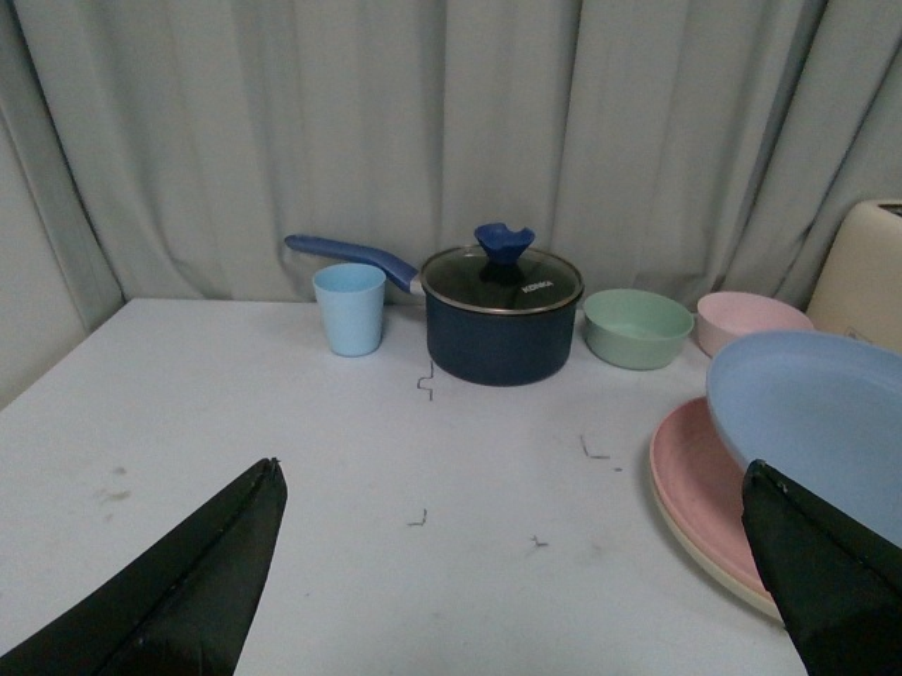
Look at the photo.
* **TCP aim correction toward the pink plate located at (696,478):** 18.6 cm to the right, 24.2 cm down
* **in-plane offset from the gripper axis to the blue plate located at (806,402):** 26.5 cm to the right, 18.2 cm down
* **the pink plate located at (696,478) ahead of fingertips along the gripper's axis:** 25.3 cm
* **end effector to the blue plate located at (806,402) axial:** 27.2 cm
